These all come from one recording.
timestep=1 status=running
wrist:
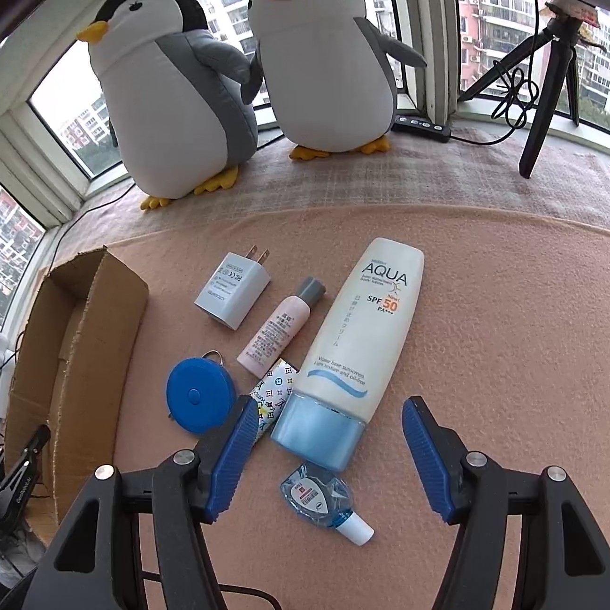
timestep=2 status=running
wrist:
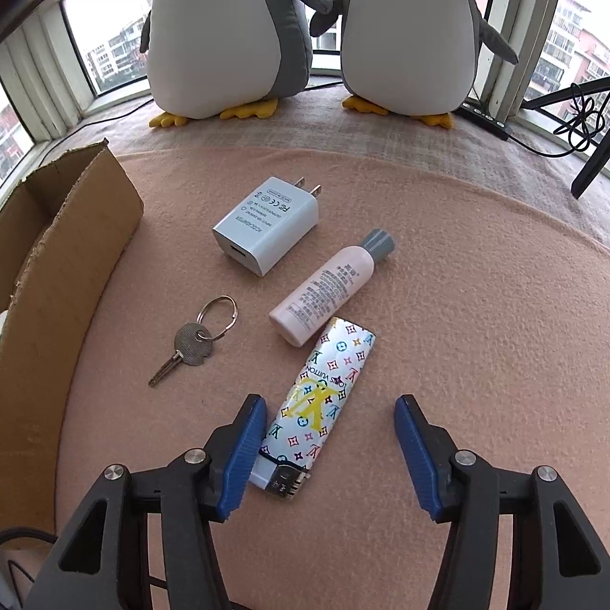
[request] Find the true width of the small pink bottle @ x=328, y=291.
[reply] About 0.019 m.
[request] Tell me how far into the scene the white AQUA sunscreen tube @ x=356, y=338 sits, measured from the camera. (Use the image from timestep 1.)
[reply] About 0.149 m.
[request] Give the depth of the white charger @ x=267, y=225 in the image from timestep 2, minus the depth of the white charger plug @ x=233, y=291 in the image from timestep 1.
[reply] -0.053 m.
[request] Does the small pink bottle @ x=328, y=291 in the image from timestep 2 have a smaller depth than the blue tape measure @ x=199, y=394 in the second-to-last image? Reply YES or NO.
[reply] YES.
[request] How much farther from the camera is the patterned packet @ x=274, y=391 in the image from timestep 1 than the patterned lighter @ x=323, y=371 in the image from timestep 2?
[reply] 0.048 m.
